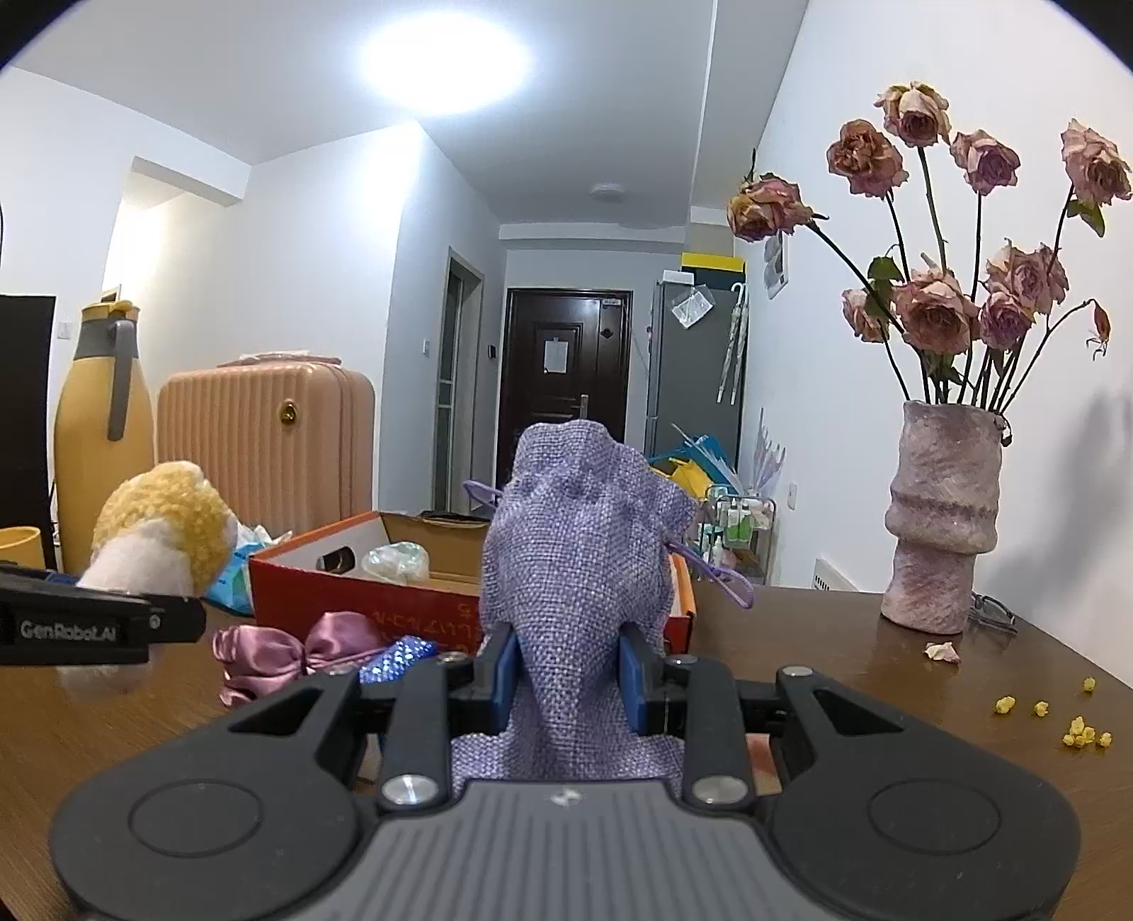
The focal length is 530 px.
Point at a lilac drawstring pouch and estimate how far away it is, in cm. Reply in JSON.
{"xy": [576, 557], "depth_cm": 15.1}
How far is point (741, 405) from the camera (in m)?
2.930
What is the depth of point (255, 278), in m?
2.726
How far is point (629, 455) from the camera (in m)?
0.183
